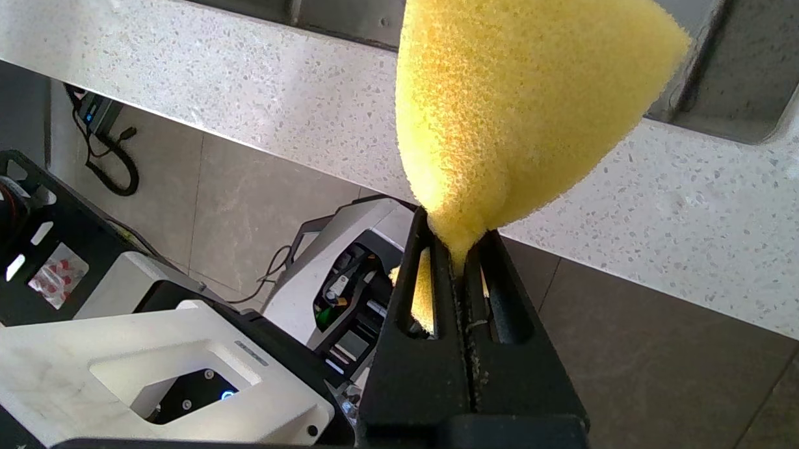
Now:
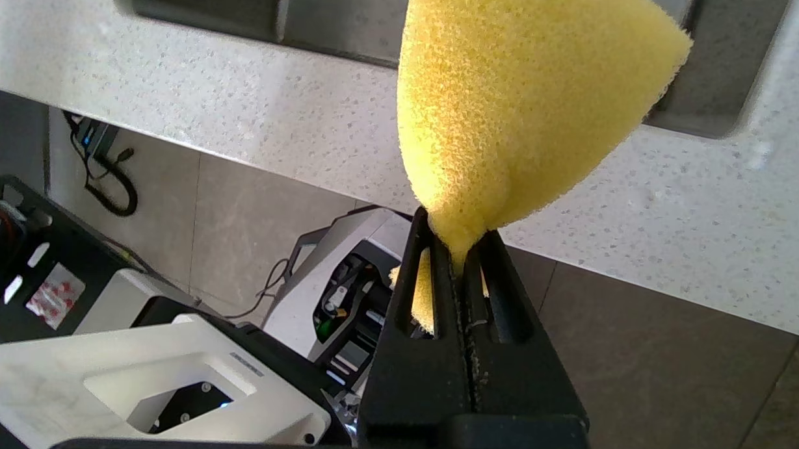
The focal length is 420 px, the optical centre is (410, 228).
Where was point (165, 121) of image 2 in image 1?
[177, 101]
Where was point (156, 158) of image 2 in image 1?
[159, 138]
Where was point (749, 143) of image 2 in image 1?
[789, 151]
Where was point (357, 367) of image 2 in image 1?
[357, 357]
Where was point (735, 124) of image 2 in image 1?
[774, 130]
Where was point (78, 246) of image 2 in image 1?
[82, 226]
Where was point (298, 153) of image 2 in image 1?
[315, 140]
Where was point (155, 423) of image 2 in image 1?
[156, 407]
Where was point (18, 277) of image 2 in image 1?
[21, 255]
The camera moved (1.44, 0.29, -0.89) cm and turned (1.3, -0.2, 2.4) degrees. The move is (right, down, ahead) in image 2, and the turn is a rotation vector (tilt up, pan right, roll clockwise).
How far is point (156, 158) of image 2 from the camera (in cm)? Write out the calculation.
In image 1: (159, 138)
Lens distortion: small
Corrected for the turn = (159, 138) rotated by (-1.3, 0.2, -2.4) degrees = (159, 159)
Disparity in x = 159 - 156 = 3 px, too small to triangulate
Estimated depth: about 157.1 cm
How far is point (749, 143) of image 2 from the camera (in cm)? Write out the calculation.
In image 1: (789, 151)
Lens distortion: small
Corrected for the turn = (789, 151) rotated by (-1.3, 0.2, -2.4) degrees = (787, 145)
Disparity in x = 787 - 749 = 38 px
Pixels from centre = 787 - 410 = 377 px
Depth = (focal length * move right - pixels from centre * move ahead) / disparity = (420 * 1.44 - 377 * (-0.89)) / 38 = (604.8 - (-335.53)) / 38 = 940.33 / 38 = 24.7 cm
